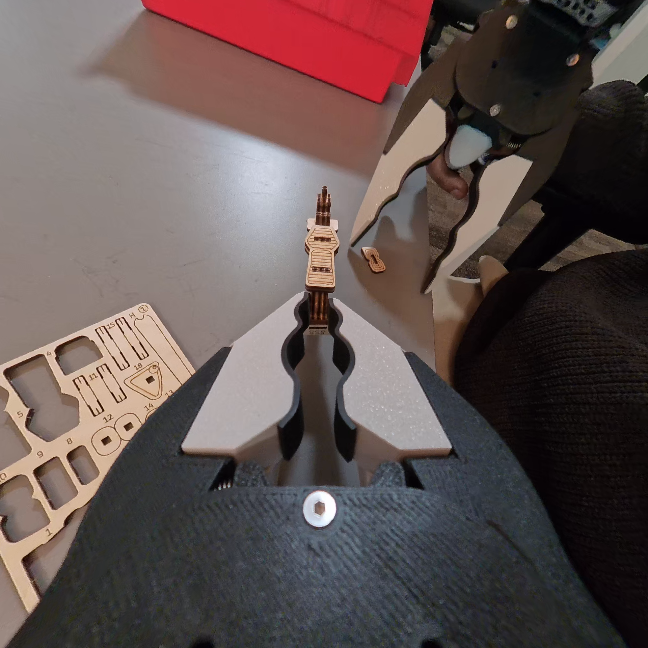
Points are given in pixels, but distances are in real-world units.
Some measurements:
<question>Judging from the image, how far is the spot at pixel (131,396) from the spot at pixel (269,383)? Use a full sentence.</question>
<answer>distance from the spot at pixel (131,396) to the spot at pixel (269,383) is roughly 10.0 centimetres</answer>
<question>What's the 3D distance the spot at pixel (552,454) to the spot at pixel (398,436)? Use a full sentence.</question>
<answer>Measured point to point, the spot at pixel (552,454) and the spot at pixel (398,436) are 18.3 centimetres apart.</answer>
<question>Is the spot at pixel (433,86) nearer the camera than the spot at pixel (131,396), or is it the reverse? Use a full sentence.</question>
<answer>The nearer to the camera, of the spot at pixel (433,86) and the spot at pixel (131,396), is the spot at pixel (131,396).</answer>
